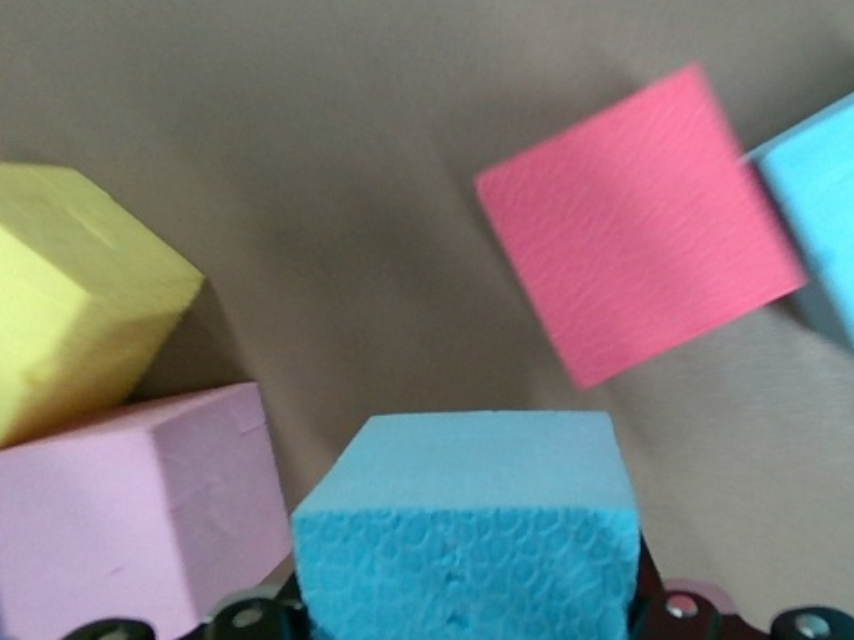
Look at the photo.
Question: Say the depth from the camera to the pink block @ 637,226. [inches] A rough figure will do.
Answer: 6 in from the camera.

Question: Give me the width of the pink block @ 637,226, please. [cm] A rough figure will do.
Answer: 6 cm or so.

